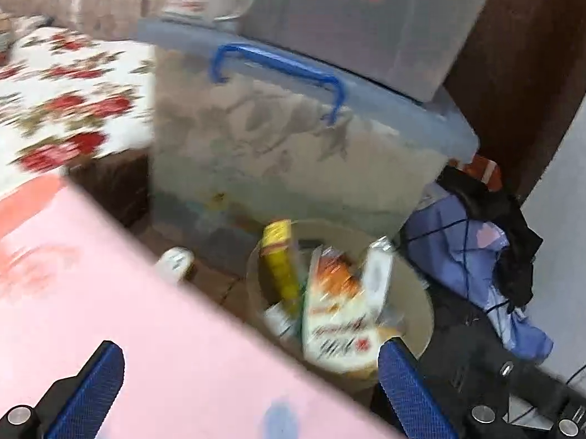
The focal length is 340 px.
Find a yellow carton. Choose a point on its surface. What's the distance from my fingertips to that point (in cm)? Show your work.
Where the fingertips would meet: at (253, 343), depth ≈ 13.1 cm
Yellow carton: at (282, 260), depth ≈ 33.7 cm
Ahead = object depth - fingertip depth = 33.7 - 13.1 = 20.6 cm
Right of the fingertips ≈ 2.9 cm
Down from the fingertips ≈ -3.0 cm
Distance = sqrt(ahead^2 + right^2 + down^2) = sqrt(20.6^2 + 2.9^2 + (-3.0)^2) = 21.0 cm
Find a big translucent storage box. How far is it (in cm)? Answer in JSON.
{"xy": [291, 171], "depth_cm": 42.5}
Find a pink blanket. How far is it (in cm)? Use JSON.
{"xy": [40, 326], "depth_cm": 23.4}
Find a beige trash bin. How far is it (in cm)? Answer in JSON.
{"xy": [421, 310], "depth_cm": 37.1}
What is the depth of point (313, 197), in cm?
43.6
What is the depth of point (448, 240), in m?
0.634
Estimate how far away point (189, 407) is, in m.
0.218
